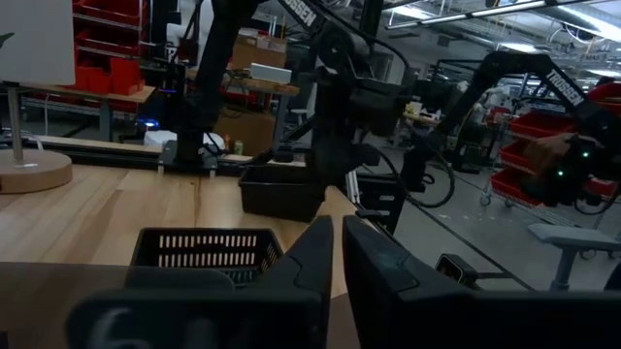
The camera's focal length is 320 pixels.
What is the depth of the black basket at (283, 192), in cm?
58.0
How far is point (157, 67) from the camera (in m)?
3.057
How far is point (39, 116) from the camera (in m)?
3.355
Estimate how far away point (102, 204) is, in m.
0.516
